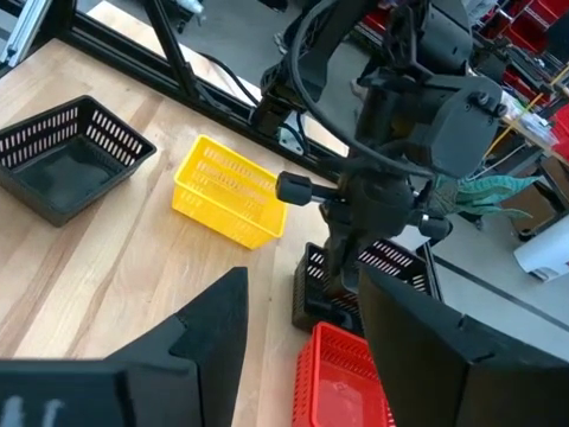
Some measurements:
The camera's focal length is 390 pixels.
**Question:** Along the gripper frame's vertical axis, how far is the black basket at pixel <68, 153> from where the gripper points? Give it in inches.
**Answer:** 1.4 in down.

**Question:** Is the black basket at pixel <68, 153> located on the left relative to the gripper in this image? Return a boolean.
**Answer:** True

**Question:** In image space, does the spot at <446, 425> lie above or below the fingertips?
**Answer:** Below.

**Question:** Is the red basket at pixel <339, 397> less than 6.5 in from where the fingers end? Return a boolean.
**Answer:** False

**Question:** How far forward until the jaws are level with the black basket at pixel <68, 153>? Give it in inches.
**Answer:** Roughly 14.5 in.

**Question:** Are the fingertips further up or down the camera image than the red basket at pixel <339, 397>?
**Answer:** Up.

